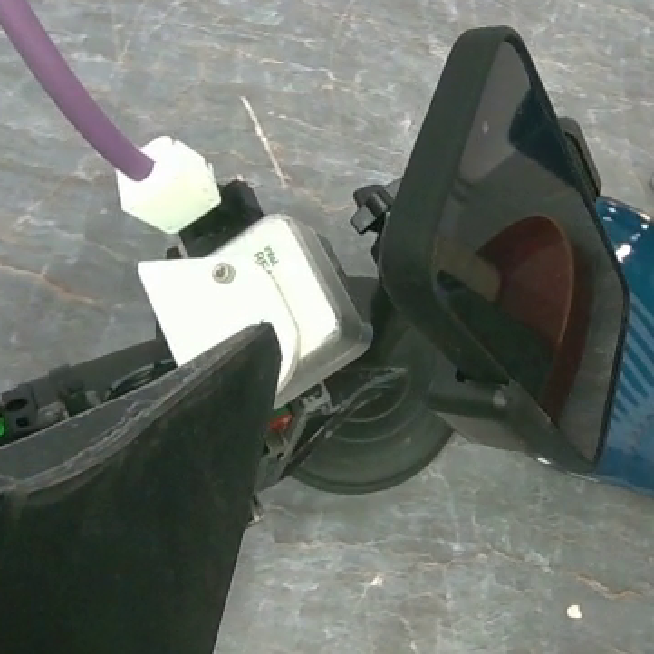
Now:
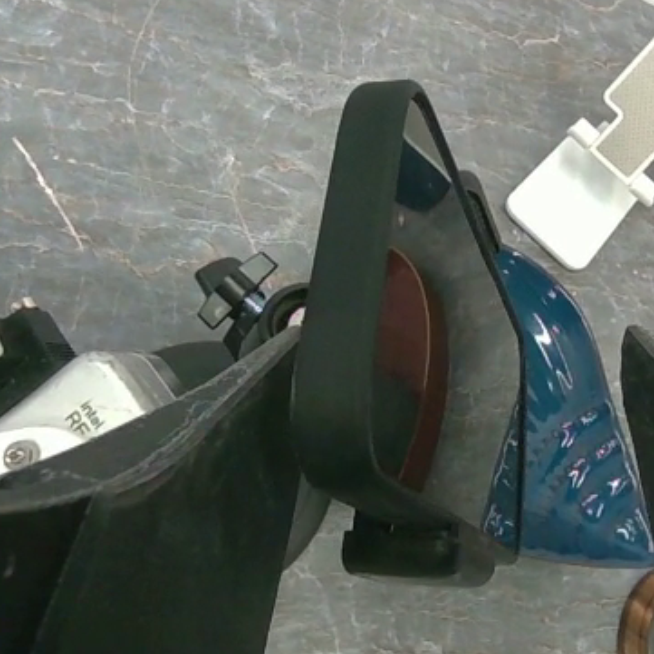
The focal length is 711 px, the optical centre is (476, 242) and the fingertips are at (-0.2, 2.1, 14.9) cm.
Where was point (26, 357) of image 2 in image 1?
[233, 213]
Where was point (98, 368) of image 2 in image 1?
[279, 224]
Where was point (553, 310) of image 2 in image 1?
out of view
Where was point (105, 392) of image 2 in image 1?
[282, 240]
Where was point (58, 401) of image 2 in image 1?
[251, 243]
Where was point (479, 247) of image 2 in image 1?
[579, 190]
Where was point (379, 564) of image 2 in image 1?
[451, 405]
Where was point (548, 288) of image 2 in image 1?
out of view
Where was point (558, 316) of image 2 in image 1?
out of view
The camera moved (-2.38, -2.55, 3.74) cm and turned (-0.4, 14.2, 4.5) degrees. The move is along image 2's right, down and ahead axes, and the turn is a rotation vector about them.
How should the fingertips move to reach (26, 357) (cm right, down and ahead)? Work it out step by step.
Same point in image 1: (233, 213)
Lens distortion: small
Without the rotation = (233, 213) rotated by (0.4, -14.2, -4.5) degrees = (11, 233)
Disparity in y = 233 - 357 = -124 px
Pixels from centre = 233 - 242 = -9 px
Depth = (focal length · move down - pixels from centre · move ahead) / disparity = (711 · (-2.55) - (-9) · 3.74) / (-124) = (-1813.05 - (-33.66)) / (-124) = -1779.39 / (-124) = 14.3 cm
Right of the camera = (x - centre x) · depth / focal length = (26 - 476) · 14.3 / 711 = -9.1 cm
Down from the camera = (y - centre y) · depth / focal length = (357 - 242) · 14.3 / 711 = 2.3 cm
Offset = (right, down, depth) - fingertips = (-9.1, 2.3, 14.3) - (-0.2, 2.1, 14.9) = (-8.9, 0.2, -0.6) cm
Between the fingers? no
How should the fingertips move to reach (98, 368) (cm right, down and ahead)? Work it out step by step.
Same point in image 1: (279, 224)
Lens distortion: small
Without the rotation = (279, 224) rotated by (0.4, -14.2, -4.5) degrees = (70, 241)
Disparity in y = 241 - 368 = -127 px
Pixels from centre = 241 - 242 = -1 px
Depth = (focal length · move down - pixels from centre · move ahead) / disparity = (711 · (-2.55) - (-1) · 3.74) / (-127) = (-1813.05 - (-3.74)) / (-127) = -1809.31 / (-127) = 14.2 cm
Right of the camera = (x - centre x) · depth / focal length = (98 - 476) · 14.2 / 711 = -7.5 cm
Down from the camera = (y - centre y) · depth / focal length = (368 - 242) · 14.2 / 711 = 2.5 cm
Offset = (right, down, depth) - fingertips = (-7.5, 2.5, 14.2) - (-0.2, 2.1, 14.9) = (-7.3, 0.4, -0.7) cm
Between the fingers? no
